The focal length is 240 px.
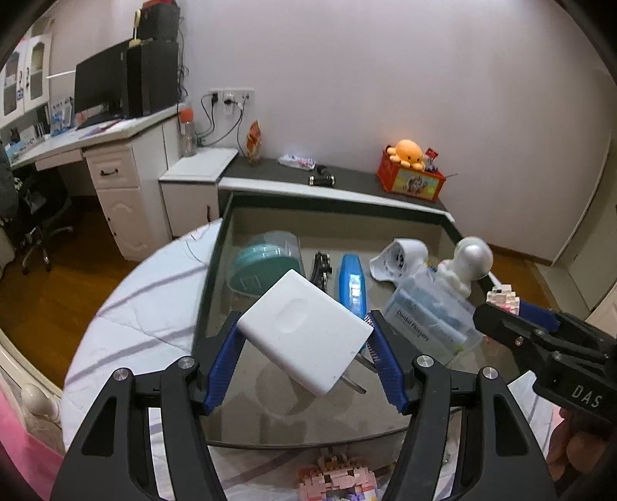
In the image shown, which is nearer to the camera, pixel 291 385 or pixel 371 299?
pixel 291 385

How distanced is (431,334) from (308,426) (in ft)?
0.407

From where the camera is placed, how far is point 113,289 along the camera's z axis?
92.0cm

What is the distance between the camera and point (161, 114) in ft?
2.589

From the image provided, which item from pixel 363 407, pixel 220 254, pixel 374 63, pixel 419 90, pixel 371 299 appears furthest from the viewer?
pixel 419 90

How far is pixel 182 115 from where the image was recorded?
0.930 m

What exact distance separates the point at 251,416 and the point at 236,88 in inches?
51.37

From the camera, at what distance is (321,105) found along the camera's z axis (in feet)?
3.398

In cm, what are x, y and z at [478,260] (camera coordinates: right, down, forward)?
(17.7, 0.7, 19.0)

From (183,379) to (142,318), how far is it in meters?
0.157

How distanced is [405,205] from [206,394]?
3.803 feet

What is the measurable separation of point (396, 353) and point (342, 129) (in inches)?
49.85

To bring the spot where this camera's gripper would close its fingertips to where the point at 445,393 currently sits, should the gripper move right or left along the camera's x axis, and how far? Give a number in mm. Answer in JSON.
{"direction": "right", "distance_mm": 45}

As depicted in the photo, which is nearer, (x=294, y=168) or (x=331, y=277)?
(x=331, y=277)

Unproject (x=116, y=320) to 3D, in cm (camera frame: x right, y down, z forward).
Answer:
(-17.6, 6.3, 16.7)

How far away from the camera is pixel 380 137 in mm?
1136

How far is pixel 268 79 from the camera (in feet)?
3.080

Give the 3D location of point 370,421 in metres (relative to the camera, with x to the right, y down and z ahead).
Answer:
(0.052, 0.129, 0.143)

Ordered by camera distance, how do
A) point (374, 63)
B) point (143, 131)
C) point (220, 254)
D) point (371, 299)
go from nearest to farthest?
point (220, 254)
point (371, 299)
point (143, 131)
point (374, 63)

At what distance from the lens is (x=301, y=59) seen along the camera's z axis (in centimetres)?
86.6

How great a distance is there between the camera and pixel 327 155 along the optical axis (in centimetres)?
122.8

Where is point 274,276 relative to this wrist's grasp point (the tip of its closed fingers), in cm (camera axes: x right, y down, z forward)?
(-2.3, -1.6, 6.5)

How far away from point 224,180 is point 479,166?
61.08 inches

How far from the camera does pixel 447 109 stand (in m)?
0.967

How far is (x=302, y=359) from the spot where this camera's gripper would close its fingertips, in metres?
0.042

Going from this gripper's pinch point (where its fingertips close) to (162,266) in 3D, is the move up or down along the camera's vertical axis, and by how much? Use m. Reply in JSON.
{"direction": "up", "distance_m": 0.021}
